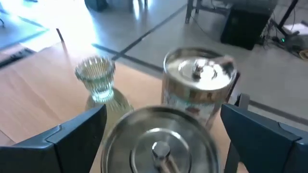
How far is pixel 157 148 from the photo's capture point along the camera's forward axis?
9.8 centimetres

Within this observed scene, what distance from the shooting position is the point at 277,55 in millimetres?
2143

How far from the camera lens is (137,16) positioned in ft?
9.64

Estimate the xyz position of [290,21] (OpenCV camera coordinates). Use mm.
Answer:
(2298, -1080, 2573)

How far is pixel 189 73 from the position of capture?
0.15 m

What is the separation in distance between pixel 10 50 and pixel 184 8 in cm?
345.0

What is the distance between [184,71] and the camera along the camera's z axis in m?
0.15

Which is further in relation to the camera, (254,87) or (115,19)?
(115,19)

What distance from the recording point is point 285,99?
1553mm

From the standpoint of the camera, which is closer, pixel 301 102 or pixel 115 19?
pixel 301 102

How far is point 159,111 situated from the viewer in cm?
11.7

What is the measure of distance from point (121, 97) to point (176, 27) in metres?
2.72

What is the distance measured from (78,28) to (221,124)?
2877mm

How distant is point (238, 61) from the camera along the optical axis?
6.574ft

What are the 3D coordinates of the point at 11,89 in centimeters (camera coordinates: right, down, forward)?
(-22.9, 0.6, 24.9)

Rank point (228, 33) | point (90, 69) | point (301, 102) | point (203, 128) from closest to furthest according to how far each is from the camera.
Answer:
point (203, 128) → point (90, 69) → point (301, 102) → point (228, 33)

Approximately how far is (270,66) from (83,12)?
10.719 feet
